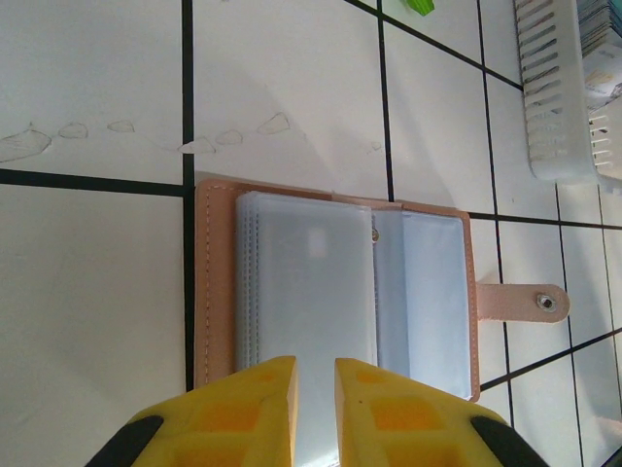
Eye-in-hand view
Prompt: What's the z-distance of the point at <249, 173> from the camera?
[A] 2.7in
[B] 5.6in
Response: B

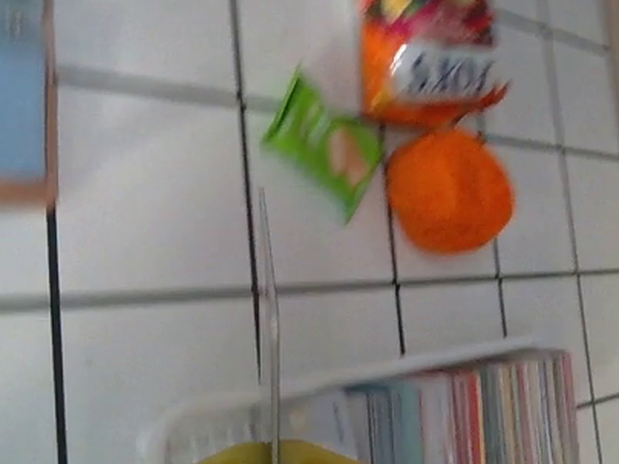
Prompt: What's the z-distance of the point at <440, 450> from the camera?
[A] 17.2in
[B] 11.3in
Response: B

